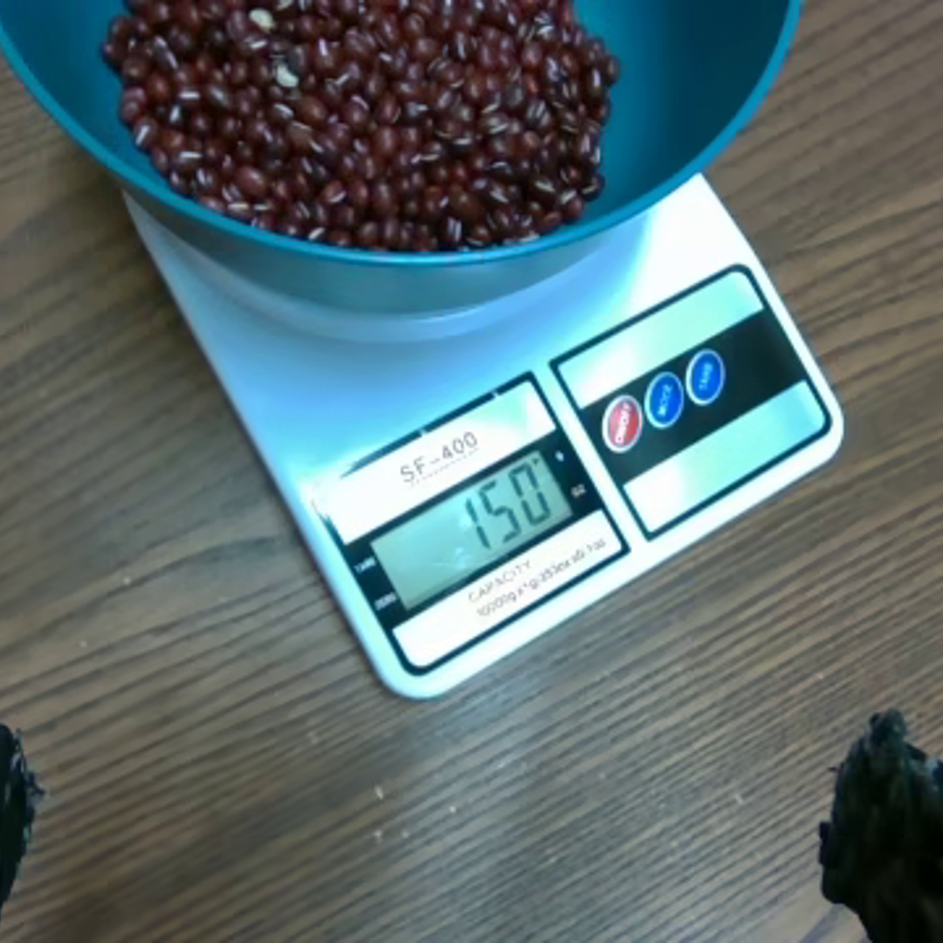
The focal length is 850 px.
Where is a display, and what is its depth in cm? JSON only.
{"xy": [470, 533], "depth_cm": 22.3}
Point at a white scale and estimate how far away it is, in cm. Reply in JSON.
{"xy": [514, 443], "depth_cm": 22.7}
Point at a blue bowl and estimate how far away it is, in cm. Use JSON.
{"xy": [700, 48], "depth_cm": 20.3}
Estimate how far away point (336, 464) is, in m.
0.220
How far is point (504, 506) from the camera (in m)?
0.225
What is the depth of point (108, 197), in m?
0.252
